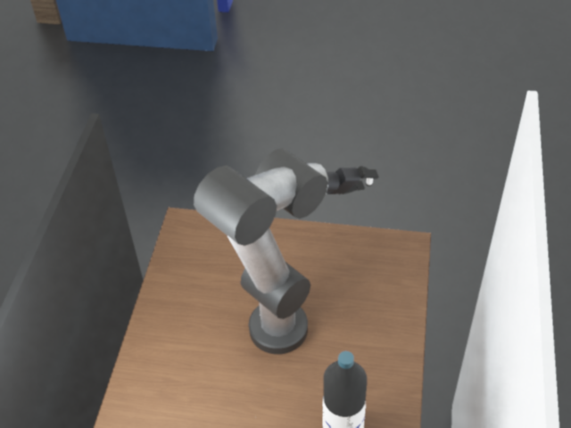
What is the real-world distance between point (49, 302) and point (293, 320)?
564 millimetres

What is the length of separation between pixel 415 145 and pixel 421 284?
1.74 metres

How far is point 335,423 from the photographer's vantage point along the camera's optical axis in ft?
5.64

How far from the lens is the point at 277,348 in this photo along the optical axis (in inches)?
76.58

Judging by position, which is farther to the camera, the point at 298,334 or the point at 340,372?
the point at 298,334

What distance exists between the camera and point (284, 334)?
6.437 feet

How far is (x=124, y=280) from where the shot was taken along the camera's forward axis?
241.3 centimetres

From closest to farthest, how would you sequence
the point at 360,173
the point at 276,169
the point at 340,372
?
the point at 340,372, the point at 276,169, the point at 360,173

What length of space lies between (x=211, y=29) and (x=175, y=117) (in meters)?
0.54

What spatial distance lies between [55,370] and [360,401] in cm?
75.8

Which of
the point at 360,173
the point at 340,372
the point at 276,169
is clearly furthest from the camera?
the point at 360,173

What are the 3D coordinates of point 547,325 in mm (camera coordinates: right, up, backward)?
(447, -191, -1416)

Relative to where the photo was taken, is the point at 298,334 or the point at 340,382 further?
the point at 298,334

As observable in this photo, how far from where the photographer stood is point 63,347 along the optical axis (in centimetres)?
199.9

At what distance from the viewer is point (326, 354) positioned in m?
1.97

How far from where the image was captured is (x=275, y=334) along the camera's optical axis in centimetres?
195.8

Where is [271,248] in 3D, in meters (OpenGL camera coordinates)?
(-0.028, -0.070, -1.696)

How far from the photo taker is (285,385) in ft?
6.28

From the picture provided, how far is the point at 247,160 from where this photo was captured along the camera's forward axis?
3.71 metres

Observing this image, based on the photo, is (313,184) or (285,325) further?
(285,325)

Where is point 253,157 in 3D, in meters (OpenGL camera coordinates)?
(-0.142, 0.255, -3.727)

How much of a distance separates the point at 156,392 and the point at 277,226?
0.57m

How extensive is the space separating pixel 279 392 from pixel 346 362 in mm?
360
